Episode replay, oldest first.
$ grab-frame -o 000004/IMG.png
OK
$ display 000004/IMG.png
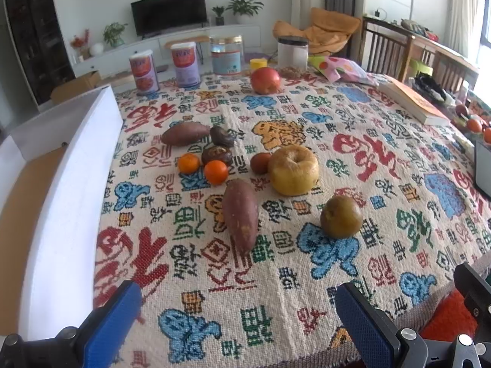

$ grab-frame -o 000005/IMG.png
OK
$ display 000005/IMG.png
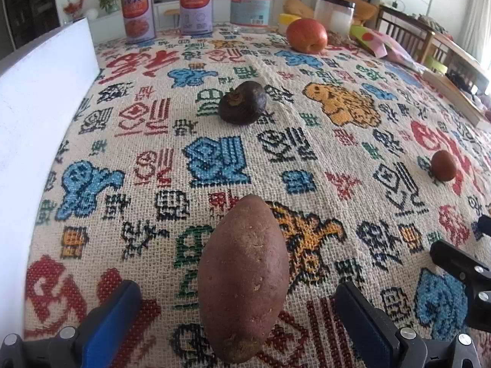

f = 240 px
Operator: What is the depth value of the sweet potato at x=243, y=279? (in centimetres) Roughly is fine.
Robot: 8
